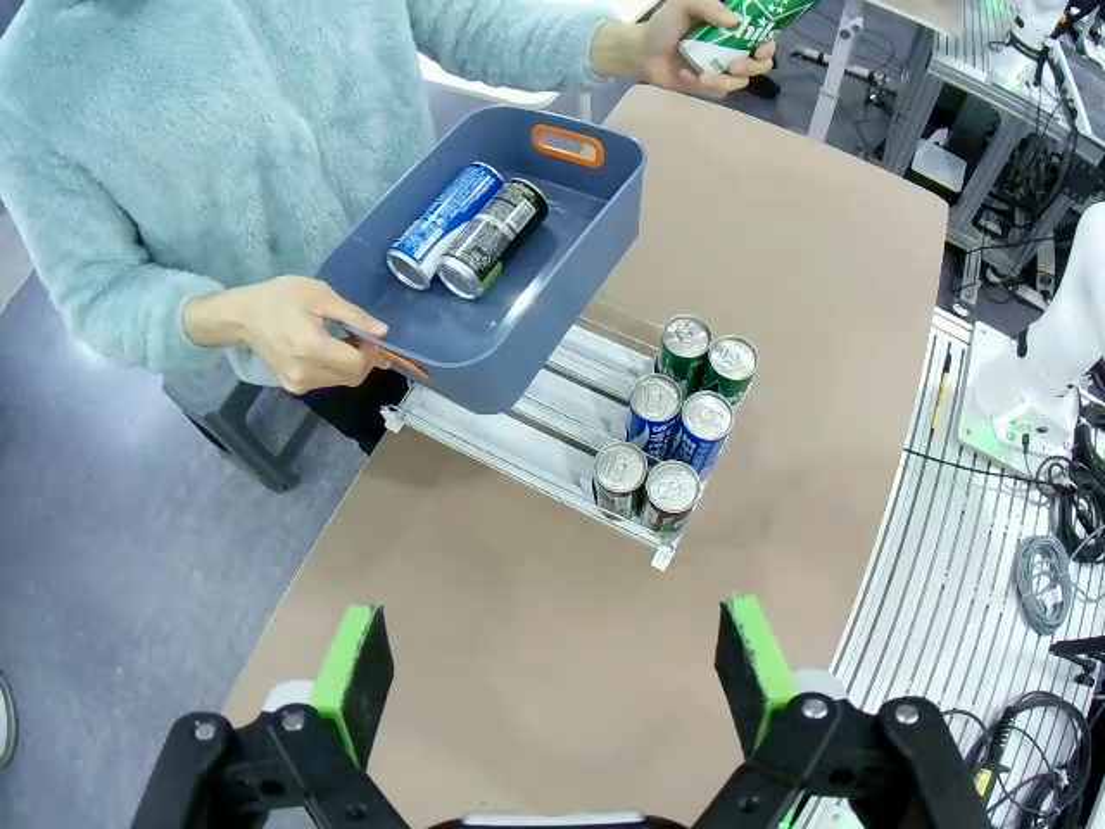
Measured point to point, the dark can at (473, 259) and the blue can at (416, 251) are 55 mm apart.
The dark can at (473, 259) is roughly 45 mm across.
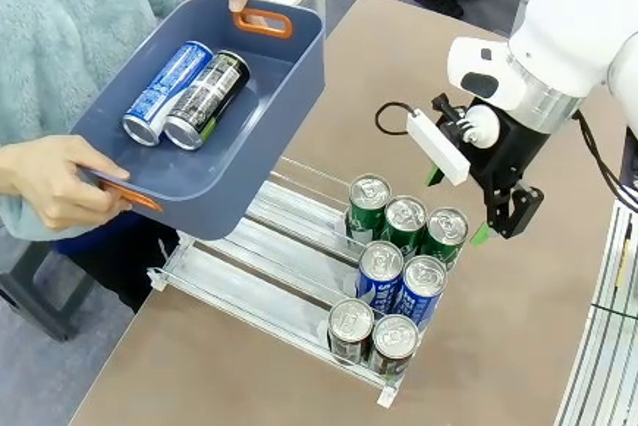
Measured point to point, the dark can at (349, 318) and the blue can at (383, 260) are 76 mm apart.
